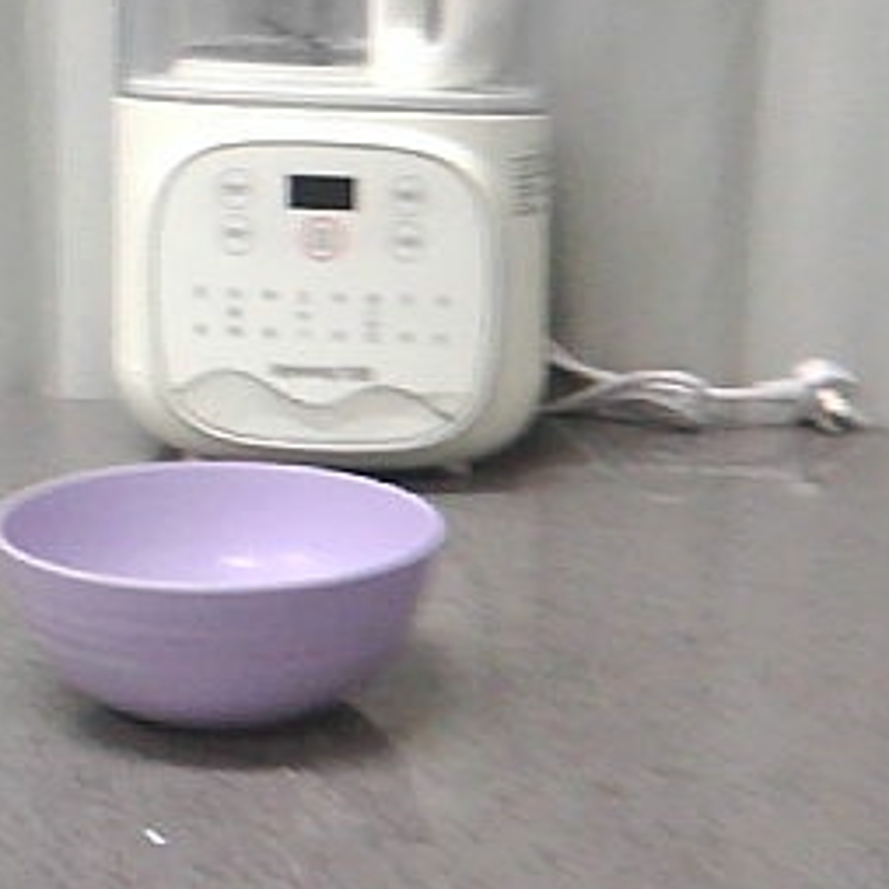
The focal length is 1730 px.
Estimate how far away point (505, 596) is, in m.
0.65
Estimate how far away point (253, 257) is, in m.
0.74
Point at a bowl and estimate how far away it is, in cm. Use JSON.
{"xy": [232, 547], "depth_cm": 57.7}
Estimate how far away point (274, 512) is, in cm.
57.9
